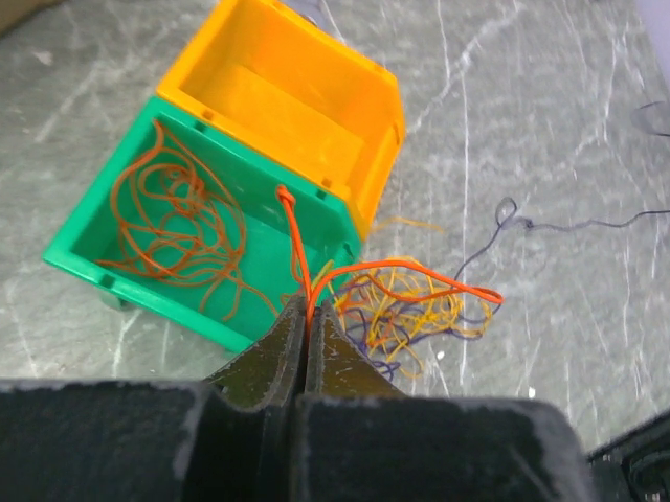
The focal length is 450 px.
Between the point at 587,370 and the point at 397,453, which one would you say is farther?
the point at 587,370

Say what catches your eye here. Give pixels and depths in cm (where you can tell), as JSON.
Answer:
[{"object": "green bin", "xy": [162, 303], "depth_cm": 25.2}, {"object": "yellow bin", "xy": [278, 115], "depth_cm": 39.6}, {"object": "orange strand", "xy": [294, 241]}]

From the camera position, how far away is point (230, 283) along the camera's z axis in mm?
344

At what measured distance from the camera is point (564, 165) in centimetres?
52.8

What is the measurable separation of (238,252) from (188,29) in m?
0.203

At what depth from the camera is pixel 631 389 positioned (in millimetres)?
481

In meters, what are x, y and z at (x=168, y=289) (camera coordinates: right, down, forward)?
(-0.121, 0.028, 0.325)

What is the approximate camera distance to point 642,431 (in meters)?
0.472

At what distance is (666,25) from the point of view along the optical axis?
67.6 cm

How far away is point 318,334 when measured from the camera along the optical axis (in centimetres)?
10.8

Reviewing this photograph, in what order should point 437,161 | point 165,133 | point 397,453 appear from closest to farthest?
1. point 397,453
2. point 165,133
3. point 437,161

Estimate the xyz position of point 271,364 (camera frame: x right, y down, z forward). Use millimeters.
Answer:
(-13, 22, 89)

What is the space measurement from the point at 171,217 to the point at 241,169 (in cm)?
7.4

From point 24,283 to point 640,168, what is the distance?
678 mm

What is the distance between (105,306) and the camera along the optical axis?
1.022ft

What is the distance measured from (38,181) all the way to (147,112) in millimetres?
108

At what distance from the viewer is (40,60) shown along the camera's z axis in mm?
335

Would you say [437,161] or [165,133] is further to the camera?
[437,161]
